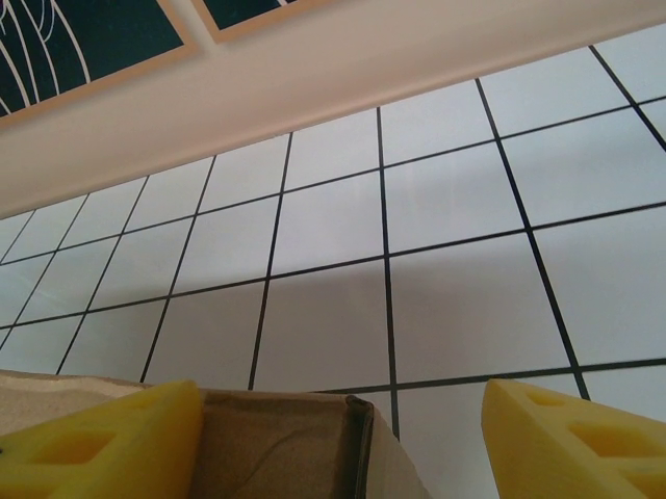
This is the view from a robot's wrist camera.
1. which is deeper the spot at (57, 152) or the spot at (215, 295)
spot at (57, 152)
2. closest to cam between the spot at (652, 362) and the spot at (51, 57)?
spot at (652, 362)
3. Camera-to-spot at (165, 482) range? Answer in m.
0.077
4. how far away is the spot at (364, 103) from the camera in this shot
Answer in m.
0.451
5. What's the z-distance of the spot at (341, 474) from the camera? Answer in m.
0.085
